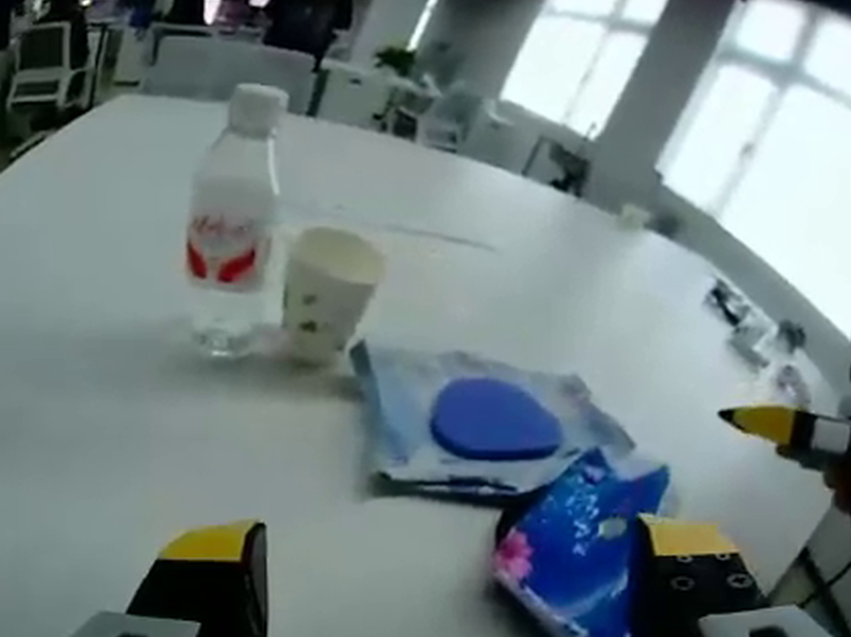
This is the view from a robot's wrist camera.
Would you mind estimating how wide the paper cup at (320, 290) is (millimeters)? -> Maybe 55 mm.
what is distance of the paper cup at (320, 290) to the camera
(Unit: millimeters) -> Roughly 261 mm.
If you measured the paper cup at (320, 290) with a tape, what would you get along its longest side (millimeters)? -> It's about 96 mm long.
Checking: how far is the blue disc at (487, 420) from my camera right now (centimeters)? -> Roughly 31.0 cm.
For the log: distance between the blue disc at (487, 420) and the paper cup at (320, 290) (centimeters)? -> 14.9 cm or so.
